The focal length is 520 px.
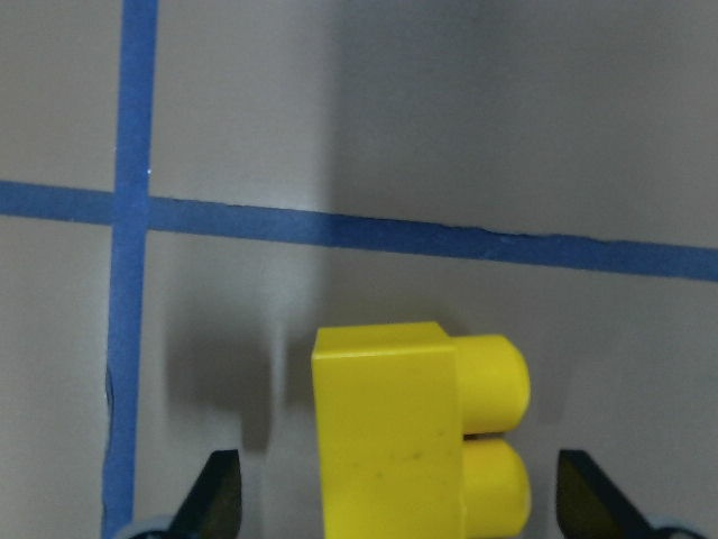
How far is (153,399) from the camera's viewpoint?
0.540 ft

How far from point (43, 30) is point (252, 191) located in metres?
0.08

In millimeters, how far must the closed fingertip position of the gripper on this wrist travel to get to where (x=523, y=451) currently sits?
41

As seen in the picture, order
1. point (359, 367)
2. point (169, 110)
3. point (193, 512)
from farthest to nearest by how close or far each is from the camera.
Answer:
point (169, 110)
point (359, 367)
point (193, 512)

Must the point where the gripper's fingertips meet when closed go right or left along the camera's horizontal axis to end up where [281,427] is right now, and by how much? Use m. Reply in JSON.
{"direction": "left", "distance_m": 0.038}

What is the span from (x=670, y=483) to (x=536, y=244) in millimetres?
93

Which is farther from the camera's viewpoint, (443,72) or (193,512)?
(443,72)

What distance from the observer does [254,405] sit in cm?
16.5

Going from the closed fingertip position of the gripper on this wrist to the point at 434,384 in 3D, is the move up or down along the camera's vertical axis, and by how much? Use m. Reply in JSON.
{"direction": "up", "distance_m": 0.028}

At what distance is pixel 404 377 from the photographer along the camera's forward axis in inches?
5.29

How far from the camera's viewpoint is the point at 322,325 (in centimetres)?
16.3

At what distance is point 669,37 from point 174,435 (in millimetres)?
195

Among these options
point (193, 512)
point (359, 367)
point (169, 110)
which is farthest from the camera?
point (169, 110)

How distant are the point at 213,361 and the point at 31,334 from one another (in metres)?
0.06

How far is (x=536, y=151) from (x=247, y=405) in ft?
0.39

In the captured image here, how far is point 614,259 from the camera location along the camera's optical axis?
162 mm

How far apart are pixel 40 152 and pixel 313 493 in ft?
0.44

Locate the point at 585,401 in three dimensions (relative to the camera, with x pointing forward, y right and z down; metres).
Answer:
(0.167, 0.072, 0.042)

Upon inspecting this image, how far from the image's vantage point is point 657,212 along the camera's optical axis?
0.16m

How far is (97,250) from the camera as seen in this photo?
0.16 metres

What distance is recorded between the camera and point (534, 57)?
0.507 feet

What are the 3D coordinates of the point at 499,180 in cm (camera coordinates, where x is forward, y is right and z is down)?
(15.8, 4.2, -2.8)

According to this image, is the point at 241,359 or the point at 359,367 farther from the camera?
the point at 241,359

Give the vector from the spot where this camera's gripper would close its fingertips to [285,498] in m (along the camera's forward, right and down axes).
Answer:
(0.009, -0.037, 0.016)

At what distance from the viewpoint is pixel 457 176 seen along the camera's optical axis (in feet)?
0.52

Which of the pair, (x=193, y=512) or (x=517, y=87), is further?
(x=517, y=87)

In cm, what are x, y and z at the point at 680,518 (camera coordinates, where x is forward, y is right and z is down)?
(17.3, 10.6, 8.2)
